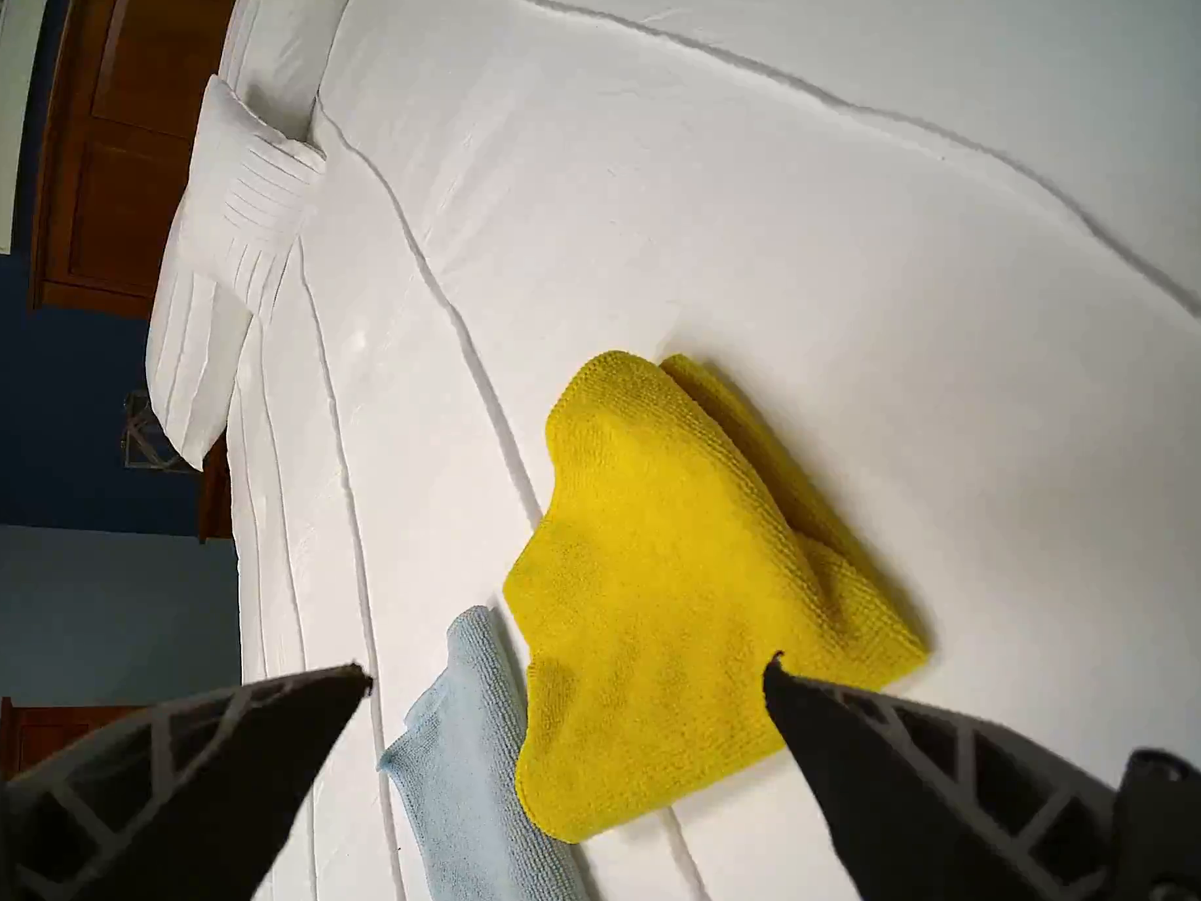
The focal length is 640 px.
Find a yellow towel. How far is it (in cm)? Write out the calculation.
Position in the image: (685, 557)
Endpoints: (546, 431), (746, 765)
Apparent span = √((746 - 546)² + (765 - 431)²) = 389 px
Physical span ≈ 13.2 cm
Distance from the camera = focal length · physical span / apparent span = 640 · 13.2 / 389 = 21.7 cm
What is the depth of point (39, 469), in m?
2.202
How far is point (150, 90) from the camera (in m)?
1.501
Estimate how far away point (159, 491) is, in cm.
248.3
